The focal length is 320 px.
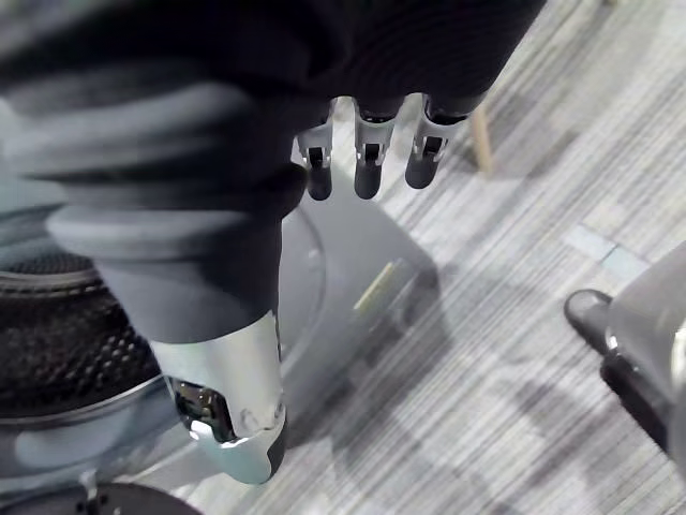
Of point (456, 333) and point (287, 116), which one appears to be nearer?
point (287, 116)

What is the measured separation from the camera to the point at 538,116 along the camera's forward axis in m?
0.551

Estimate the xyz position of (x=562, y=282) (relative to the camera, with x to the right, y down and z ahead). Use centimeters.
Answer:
(34.6, 2.0, 49.1)

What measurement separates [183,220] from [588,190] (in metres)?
0.618

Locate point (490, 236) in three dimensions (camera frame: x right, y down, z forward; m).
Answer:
(0.266, -0.056, 0.552)

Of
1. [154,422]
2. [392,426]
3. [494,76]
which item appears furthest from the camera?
[392,426]

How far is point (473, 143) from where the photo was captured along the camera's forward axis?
1.962 ft

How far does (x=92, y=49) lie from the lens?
3.7 cm

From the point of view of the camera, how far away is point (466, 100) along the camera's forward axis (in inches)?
2.99

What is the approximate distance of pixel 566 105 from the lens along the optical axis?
1.749 feet

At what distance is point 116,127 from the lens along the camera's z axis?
0.045 m

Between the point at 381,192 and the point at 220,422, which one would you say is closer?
the point at 220,422

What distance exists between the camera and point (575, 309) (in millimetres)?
476

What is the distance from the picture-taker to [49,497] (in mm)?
344

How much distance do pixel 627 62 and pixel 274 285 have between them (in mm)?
722

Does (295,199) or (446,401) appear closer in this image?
(295,199)

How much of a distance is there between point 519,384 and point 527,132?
41.7 cm

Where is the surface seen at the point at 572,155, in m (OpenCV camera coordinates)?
(0.381, -0.182, 0.515)

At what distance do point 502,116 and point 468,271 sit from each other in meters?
0.289

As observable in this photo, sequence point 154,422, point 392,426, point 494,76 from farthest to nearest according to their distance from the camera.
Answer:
1. point 392,426
2. point 154,422
3. point 494,76

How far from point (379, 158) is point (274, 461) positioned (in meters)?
0.129

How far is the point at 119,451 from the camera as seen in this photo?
0.395 metres

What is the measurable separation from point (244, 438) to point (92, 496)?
17.56 inches
